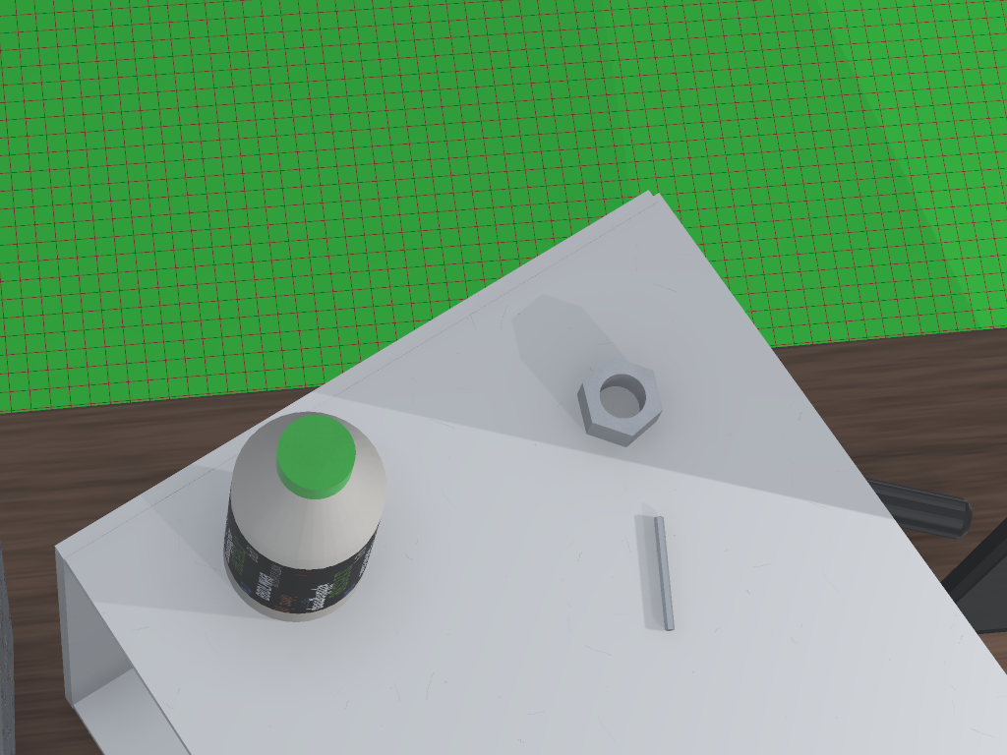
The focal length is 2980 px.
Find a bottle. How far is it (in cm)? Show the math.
Location: (303, 515)
Endpoints: (229, 498), (375, 535)
Span in pixels = √((375 − 229)² + (535 − 498)²) = 151 px
True span ≈ 5.9 cm
Depth = focal length × true span / span in pixels = 2980 × 5.9 / 151 = 116.4 cm
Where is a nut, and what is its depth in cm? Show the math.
Location: (628, 380)
Endpoints: (579, 388), (659, 415)
Span in pixels = √((659 − 579)² + (415 − 388)²) = 84 px
True span ≈ 3.7 cm
Depth = focal length × true span / span in pixels = 2980 × 3.7 / 84 = 131.3 cm
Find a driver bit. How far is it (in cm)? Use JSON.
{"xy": [664, 573], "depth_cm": 128.4}
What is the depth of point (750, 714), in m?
1.273
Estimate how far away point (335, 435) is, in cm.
113.9
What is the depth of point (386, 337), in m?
2.518
